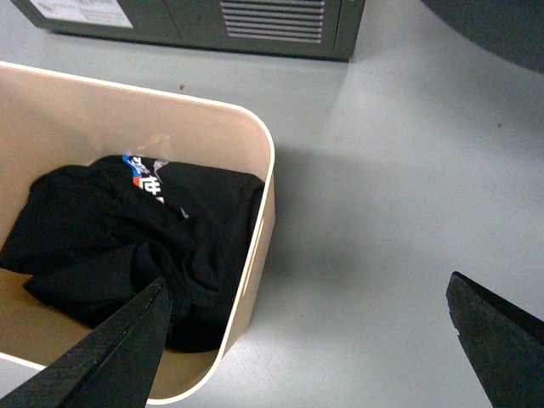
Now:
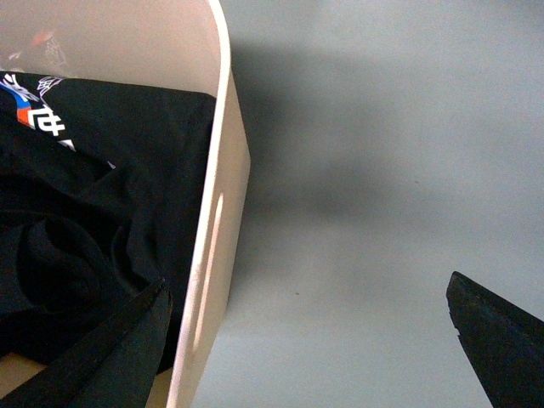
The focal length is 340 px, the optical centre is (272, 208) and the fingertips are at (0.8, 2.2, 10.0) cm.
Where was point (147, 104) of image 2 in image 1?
[217, 178]
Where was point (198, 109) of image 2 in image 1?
[247, 183]
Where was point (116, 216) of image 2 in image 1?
[185, 245]
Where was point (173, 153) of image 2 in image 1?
[229, 208]
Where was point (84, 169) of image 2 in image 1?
[170, 216]
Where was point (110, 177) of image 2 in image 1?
[186, 221]
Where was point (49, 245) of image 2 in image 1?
[149, 257]
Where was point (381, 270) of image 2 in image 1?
[363, 303]
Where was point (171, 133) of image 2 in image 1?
[230, 196]
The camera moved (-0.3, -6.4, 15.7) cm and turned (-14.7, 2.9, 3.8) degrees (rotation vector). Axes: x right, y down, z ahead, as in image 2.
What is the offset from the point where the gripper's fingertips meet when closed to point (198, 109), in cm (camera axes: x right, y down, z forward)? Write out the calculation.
Same point in image 1: (247, 183)
Lens distortion: small
With the camera's turn undone = (247, 183) rotated by (14.7, -2.9, -3.8) degrees = (223, 94)
Disparity in x = 223 - 198 = 25 px
Pixels from centre = 223 - 272 = -49 px
Depth = (focal length * move right - pixels from centre * move ahead) / disparity = (340 * (-0.3) - (-49) * 15.7) / 25 = (-102 - (-769.3)) / 25 = 667.3 / 25 = 26.7 cm
Right of the camera = (x - centre x) * depth / focal length = (198 - 272) * 26.7 / 340 = -5.8 cm
Down from the camera = (y - centre y) * depth / focal length = (109 - 208) * 26.7 / 340 = -7.8 cm
From the fingertips = (right, down, depth) - fingertips = (-5.8, -7.8, 26.7) - (0.8, 2.2, 10.0) = (-6.6, -10.0, 16.7) cm
Is that point where the fingertips would close? no
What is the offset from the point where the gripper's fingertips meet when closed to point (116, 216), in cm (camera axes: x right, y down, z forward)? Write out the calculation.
Same point in image 1: (185, 245)
Lens distortion: small
With the camera's turn undone = (185, 245) rotated by (14.7, -2.9, -3.8) degrees = (166, 164)
Disparity in y = 164 - 216 = -52 px
Pixels from centre = 164 - 208 = -44 px
Depth = (focal length * move down - pixels from centre * move ahead) / disparity = (340 * (-6.4) - (-44) * 15.7) / (-52) = (-2176 - (-690.8)) / (-52) = -1485.2 / (-52) = 28.6 cm
Right of the camera = (x - centre x) * depth / focal length = (116 - 272) * 28.6 / 340 = -13.1 cm
Down from the camera = (y - centre y) * depth / focal length = (216 - 208) * 28.6 / 340 = 0.7 cm
From the fingertips = (right, down, depth) - fingertips = (-13.1, 0.7, 28.6) - (0.8, 2.2, 10.0) = (-13.9, -1.5, 18.6) cm
Is that point where the fingertips would close? no
